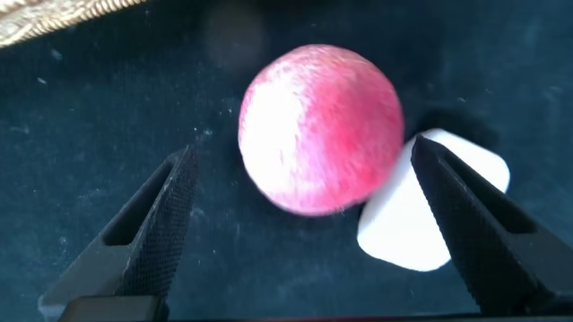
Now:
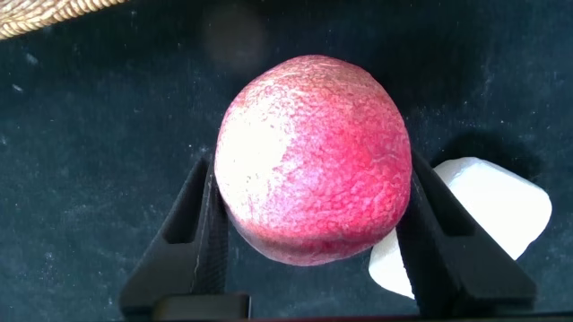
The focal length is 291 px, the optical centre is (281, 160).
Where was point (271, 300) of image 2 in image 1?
[270, 275]
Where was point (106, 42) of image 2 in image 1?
[122, 38]
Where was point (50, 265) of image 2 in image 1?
[64, 249]
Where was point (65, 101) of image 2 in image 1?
[84, 92]
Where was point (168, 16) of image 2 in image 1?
[176, 15]
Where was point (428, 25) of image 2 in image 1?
[394, 19]
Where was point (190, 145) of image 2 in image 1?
[195, 128]
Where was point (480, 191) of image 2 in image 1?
hidden
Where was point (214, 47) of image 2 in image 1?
[216, 40]
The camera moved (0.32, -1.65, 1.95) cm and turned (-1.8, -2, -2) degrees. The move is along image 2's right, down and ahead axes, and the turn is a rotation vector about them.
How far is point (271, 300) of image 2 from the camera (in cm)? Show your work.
Match in image 1: (270, 275)
Lens distortion: small
Corrected for the turn = (270, 275) rotated by (1.8, 2, 2) degrees = (276, 264)
Parallax in y = 264 − 300 = -36 px
Pixels from centre = 264 − 160 = 104 px
Depth = (focal length × move down − pixels from centre × move ahead) ÷ parallax = (291 × (-1.65) − 104 × 1.95) ÷ (-36) = (-480.15 − 202.8) ÷ (-36) = -682.95 ÷ (-36) = 19.0 cm
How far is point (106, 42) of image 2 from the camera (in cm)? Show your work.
Match in image 1: (122, 38)
Lens distortion: small
Corrected for the turn = (122, 38) rotated by (1.8, 2, 2) degrees = (137, 24)
Parallax in x = 137 − 106 = 31 px
Pixels from centre = 137 − 281 = -144 px
Depth = (focal length × move right − pixels from centre × move ahead) ÷ parallax = (291 × 0.32 − (-144) × 1.95) ÷ 31 = (93.12 − (-280.8)) ÷ 31 = 373.92 ÷ 31 = 12.1 cm
